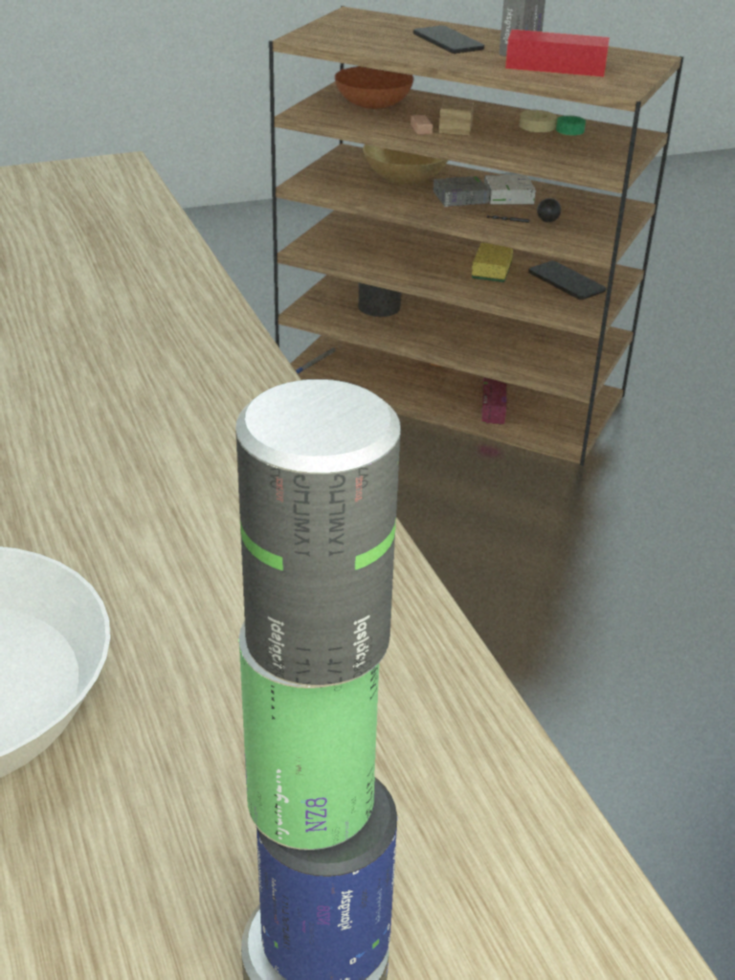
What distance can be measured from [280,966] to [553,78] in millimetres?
1618

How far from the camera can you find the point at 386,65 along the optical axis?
200.2cm

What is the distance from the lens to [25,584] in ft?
3.115

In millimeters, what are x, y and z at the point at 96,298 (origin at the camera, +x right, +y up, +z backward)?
(-319, 226, -1408)

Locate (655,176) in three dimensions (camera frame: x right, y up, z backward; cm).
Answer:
(83.3, 90.8, -346.5)

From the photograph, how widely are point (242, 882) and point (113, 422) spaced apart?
563 mm

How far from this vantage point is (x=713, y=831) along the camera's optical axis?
5.125ft

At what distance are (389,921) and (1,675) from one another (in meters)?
0.383

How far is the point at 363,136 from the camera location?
6.856ft

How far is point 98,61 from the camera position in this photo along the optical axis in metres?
2.908

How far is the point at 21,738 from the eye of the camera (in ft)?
2.772

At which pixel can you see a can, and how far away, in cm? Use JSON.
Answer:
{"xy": [308, 755], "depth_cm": 55.8}

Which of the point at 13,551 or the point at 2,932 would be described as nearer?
the point at 2,932

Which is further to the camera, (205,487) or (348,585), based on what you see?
(205,487)

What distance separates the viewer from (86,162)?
1762 mm

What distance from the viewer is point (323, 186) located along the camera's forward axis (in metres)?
2.242

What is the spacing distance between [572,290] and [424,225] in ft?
0.986
